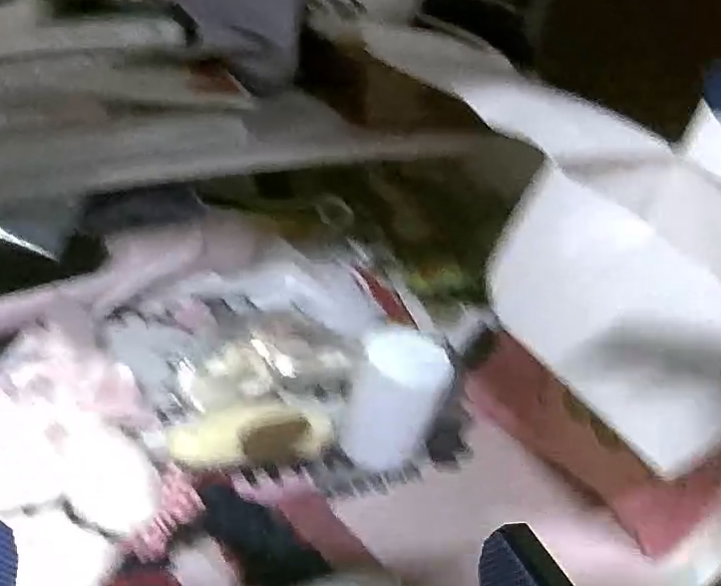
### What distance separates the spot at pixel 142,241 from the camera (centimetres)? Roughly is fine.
33cm

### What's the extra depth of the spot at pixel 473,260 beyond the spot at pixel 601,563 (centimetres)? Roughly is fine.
20cm

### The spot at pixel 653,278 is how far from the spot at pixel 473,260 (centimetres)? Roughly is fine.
23cm

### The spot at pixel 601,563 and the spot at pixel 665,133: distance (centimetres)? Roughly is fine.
61cm

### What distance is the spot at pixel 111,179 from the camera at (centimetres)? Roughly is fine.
32cm

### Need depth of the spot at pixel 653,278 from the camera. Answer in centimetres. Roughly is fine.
22cm

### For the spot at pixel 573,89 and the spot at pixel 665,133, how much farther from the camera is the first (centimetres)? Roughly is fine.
12cm

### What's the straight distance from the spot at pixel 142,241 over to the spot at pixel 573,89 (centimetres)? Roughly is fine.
70cm

